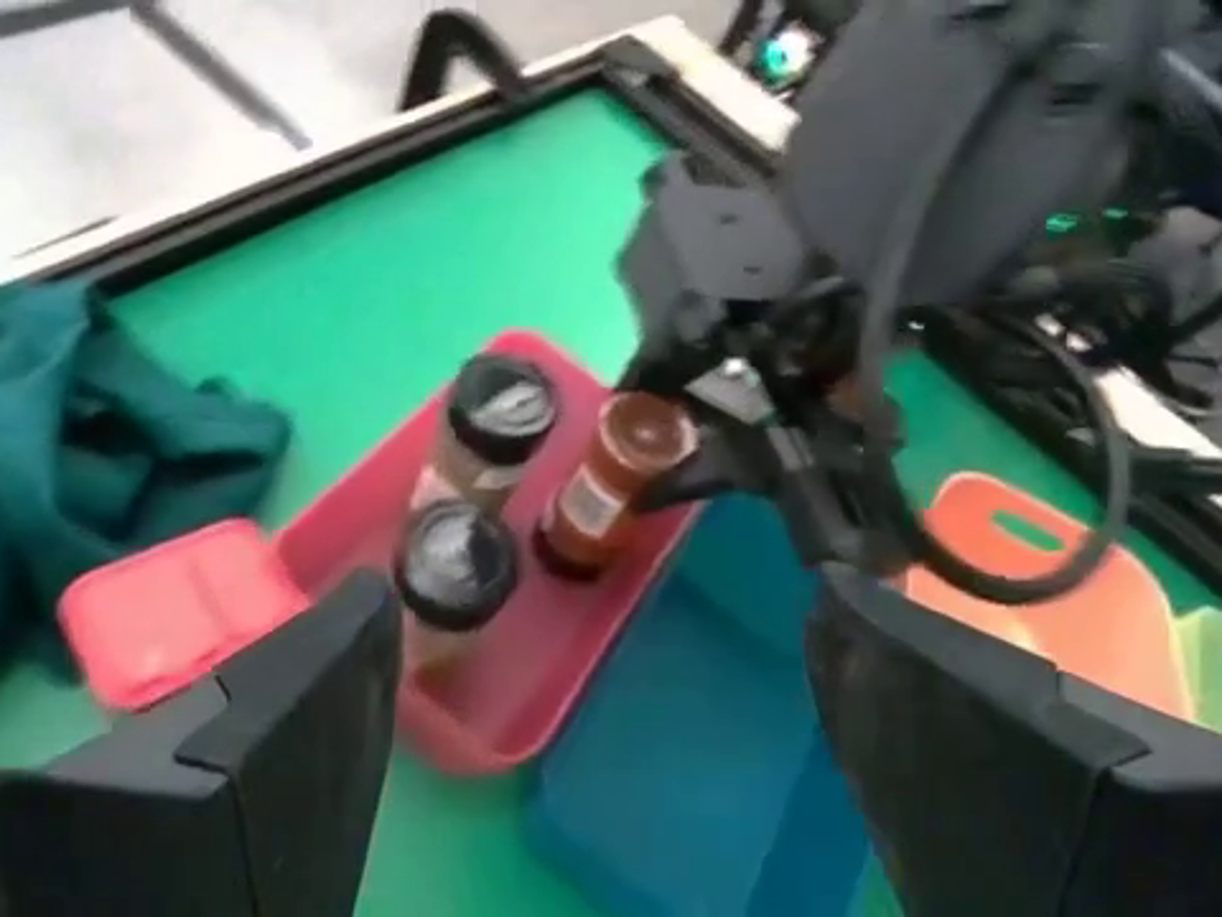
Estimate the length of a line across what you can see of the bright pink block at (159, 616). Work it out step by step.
Actual span ≈ 6.9 cm
Opposite edges: (81, 658), (278, 553)
Span in pixels = √((278 - 81)² + (658 - 553)²) = 223 px
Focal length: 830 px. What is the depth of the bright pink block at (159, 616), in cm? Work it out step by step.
Depth = focal length · actual span / span in pixels = 830 · 6.9 / 223 = 25.7 cm
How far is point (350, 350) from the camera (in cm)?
45.6
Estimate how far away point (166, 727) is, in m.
0.064
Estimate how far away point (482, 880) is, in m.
0.332
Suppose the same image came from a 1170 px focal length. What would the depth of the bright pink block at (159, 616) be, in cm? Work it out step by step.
Depth = focal length · actual span / span in pixels = 1170 · 6.9 / 223 = 36.2 cm
